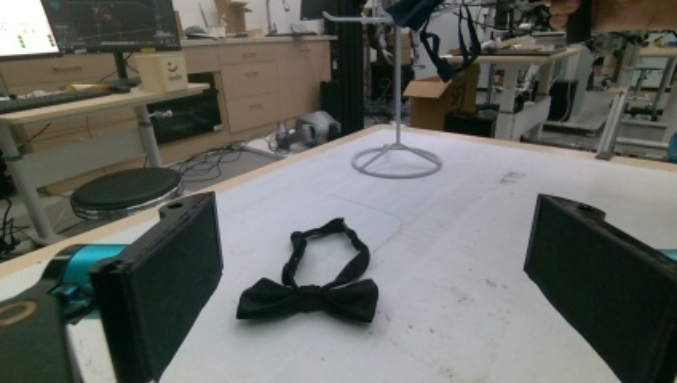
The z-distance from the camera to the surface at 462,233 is 13 inches.
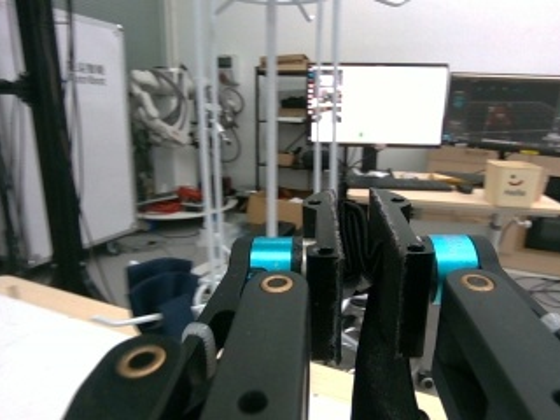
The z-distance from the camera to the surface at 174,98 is 122 inches.
